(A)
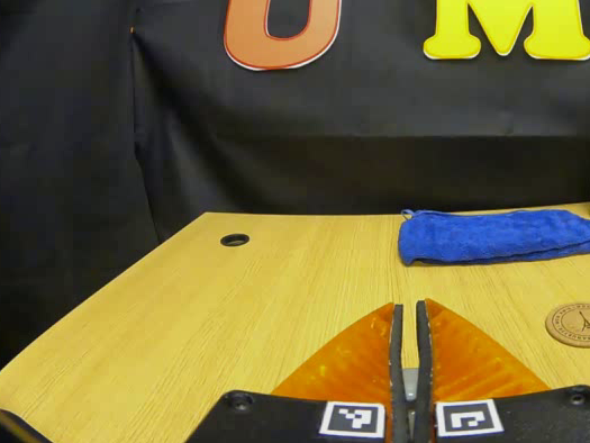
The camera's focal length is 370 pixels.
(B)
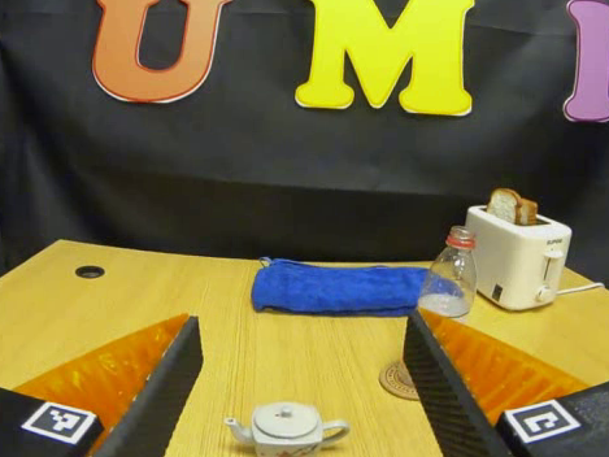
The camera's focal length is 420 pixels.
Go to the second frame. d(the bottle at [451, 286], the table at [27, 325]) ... 523 millimetres
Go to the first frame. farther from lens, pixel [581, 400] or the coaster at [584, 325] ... the coaster at [584, 325]
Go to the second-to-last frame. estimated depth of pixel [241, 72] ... 699 millimetres
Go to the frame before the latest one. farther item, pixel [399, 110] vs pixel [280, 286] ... pixel [399, 110]
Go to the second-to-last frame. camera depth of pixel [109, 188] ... 775 millimetres
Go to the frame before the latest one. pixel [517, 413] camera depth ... 64 millimetres
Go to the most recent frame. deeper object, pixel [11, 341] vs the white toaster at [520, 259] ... the white toaster at [520, 259]
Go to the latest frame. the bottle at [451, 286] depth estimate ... 387 millimetres
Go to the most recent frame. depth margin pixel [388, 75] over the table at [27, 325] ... 240 millimetres
